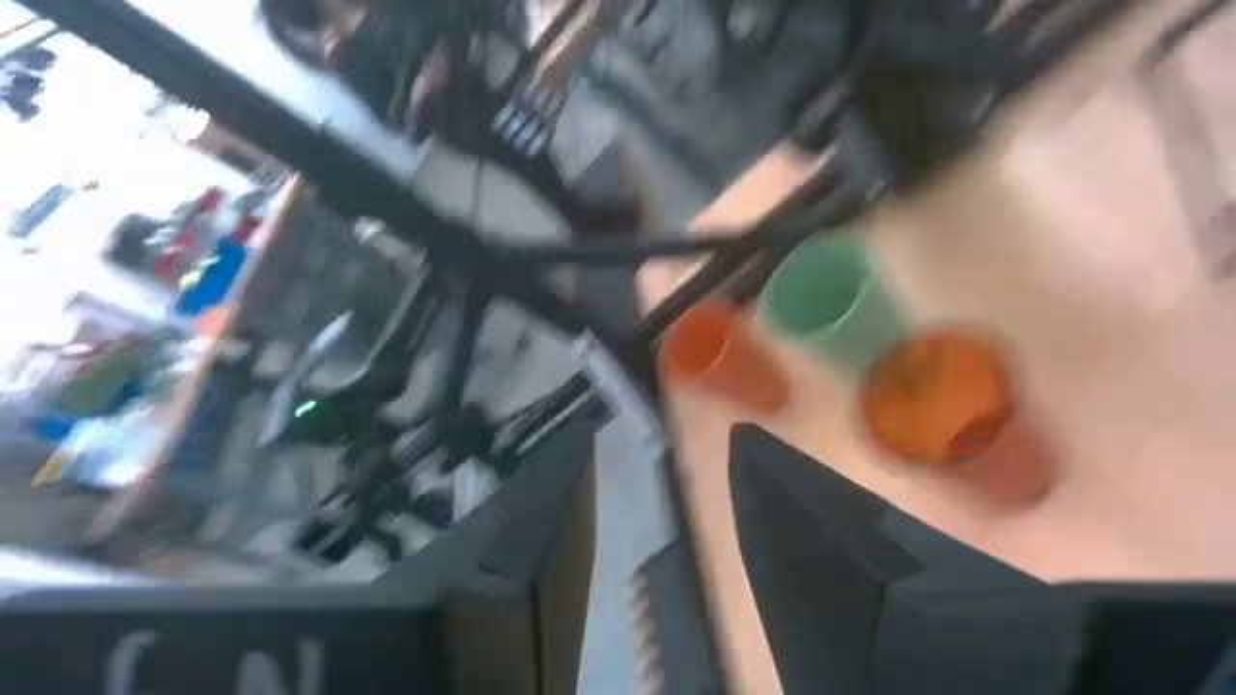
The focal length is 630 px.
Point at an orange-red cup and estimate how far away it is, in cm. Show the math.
Pixel: (715, 358)
Edge pixels: (671, 330), (780, 370)
Size in pixels = sqrt((780 - 671)^2 + (370 - 330)^2) = 116 px
Physical size ≈ 10.2 cm
Depth = focal length * physical size / size in pixels = 630 * 10.2 / 116 = 55.4 cm
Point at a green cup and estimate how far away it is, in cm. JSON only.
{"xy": [825, 302], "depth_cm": 48.0}
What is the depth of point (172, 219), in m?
3.64
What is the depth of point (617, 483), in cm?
68.6
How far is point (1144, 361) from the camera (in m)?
0.38
